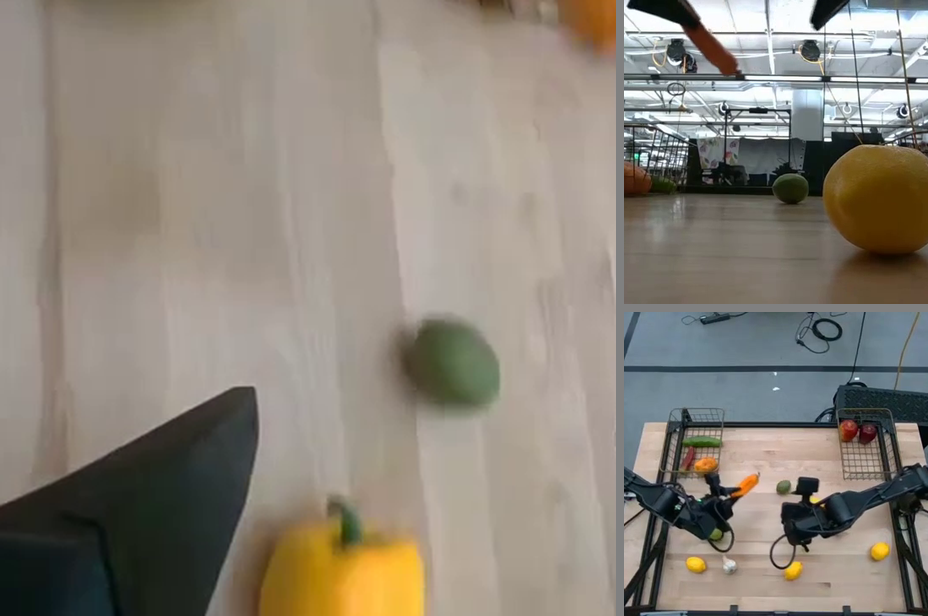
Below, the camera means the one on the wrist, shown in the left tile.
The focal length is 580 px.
- How far apart sideways are the gripper tips and the yellow pepper @ (x=341, y=574), and in what direction?
- Left: 3.3 cm
- From the wrist camera, does the small green fruit @ (x=452, y=364) show up left or right of the gripper?
- Right
- Compute the depth of the yellow pepper @ (x=341, y=574) in camera coordinates.
- 24.9 cm
- would 8.2 cm of forward travel leave the gripper short of the small green fruit @ (x=452, y=364)
- Yes
